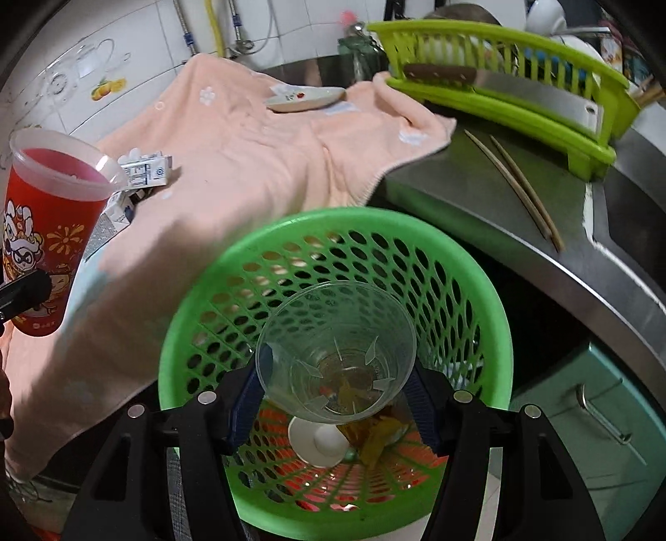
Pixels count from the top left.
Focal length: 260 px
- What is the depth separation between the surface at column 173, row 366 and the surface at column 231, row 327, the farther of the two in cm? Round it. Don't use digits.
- Eight centimetres
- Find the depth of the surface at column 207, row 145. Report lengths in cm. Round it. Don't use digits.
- Forty centimetres
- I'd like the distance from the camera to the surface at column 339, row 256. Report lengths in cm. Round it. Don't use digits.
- Twenty-eight centimetres
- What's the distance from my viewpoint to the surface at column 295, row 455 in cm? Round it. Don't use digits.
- Twenty-four centimetres
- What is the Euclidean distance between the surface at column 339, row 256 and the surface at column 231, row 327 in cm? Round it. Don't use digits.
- Fourteen centimetres
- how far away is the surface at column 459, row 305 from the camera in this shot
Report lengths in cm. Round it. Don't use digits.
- Nineteen centimetres
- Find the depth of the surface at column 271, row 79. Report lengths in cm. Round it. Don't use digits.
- Forty-nine centimetres
